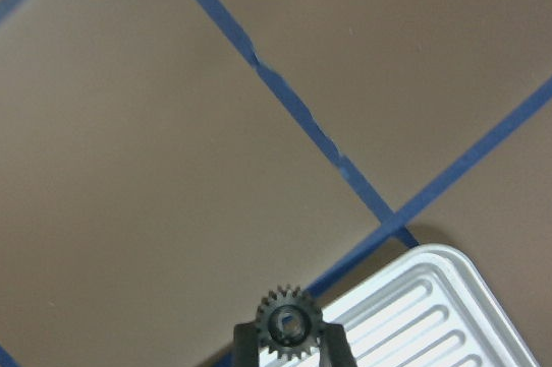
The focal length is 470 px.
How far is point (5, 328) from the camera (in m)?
0.30
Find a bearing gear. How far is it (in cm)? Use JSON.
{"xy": [288, 315], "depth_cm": 15.7}
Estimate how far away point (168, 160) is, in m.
0.28
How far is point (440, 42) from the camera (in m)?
0.27
